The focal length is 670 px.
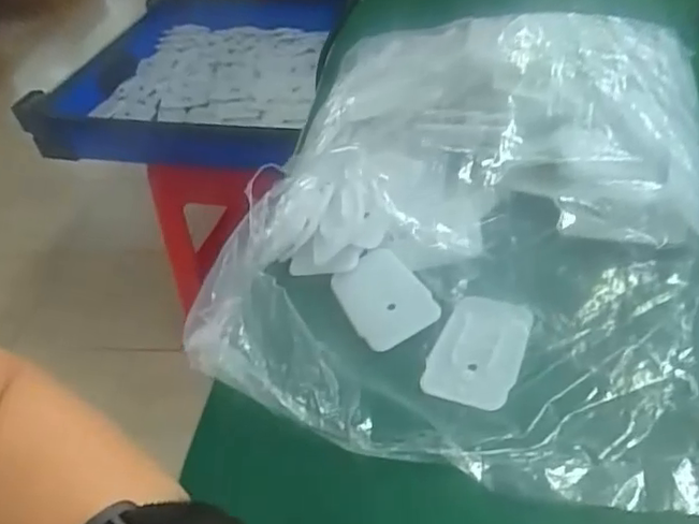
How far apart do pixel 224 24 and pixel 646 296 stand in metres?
0.982

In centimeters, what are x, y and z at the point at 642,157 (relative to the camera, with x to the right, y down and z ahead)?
(16.5, -5.9, 37.1)

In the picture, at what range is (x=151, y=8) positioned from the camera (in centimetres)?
115.4

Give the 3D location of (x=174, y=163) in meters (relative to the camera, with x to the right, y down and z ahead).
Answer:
(-0.245, -0.137, 0.946)

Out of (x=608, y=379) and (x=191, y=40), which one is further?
(x=191, y=40)

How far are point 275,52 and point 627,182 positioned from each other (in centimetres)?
84.3

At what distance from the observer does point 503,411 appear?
31.4 centimetres

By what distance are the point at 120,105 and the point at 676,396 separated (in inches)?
38.96

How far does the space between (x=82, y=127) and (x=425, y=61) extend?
0.639 m

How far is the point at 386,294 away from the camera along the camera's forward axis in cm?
37.4

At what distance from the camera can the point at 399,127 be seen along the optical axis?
0.441 m

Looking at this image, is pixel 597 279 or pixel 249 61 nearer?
pixel 597 279

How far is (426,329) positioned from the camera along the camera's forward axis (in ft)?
1.163

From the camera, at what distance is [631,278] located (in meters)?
0.355

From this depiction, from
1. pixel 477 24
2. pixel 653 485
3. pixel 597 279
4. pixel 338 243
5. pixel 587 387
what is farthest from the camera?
pixel 477 24

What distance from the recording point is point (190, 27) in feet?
3.779

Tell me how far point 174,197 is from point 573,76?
726mm

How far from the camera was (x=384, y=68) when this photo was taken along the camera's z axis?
47.9 centimetres

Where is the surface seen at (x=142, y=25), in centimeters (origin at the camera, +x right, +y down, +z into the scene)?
(-35.3, -40.3, 115.3)

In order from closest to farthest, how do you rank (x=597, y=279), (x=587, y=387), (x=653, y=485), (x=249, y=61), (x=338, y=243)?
(x=653, y=485) < (x=587, y=387) < (x=597, y=279) < (x=338, y=243) < (x=249, y=61)

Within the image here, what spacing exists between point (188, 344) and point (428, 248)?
0.147m

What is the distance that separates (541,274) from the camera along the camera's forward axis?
14.54 inches

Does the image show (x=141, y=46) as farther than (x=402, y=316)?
Yes
